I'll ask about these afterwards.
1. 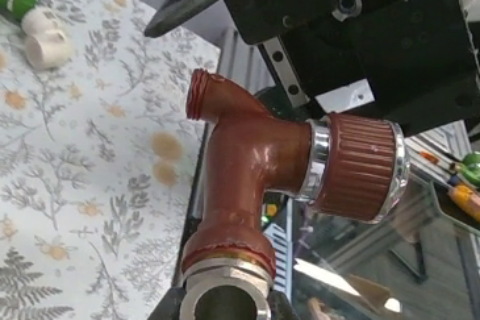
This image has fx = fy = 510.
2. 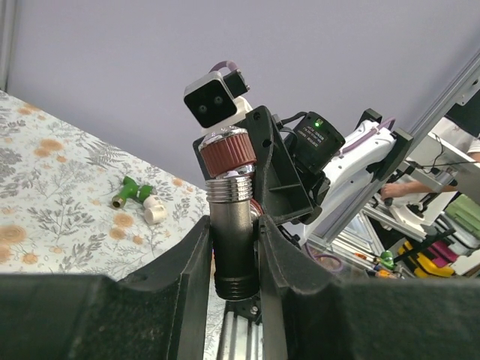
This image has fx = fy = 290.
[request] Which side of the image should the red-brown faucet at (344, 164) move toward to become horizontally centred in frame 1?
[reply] Left.
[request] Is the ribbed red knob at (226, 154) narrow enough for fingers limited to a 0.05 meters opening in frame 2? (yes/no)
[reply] Yes.
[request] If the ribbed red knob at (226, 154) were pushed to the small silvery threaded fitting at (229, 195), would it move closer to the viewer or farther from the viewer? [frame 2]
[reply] Closer.
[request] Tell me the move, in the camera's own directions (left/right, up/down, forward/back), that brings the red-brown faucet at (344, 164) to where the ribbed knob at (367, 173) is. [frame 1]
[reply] 0.008 meters to the right; 0.003 meters down; 0.001 meters forward.
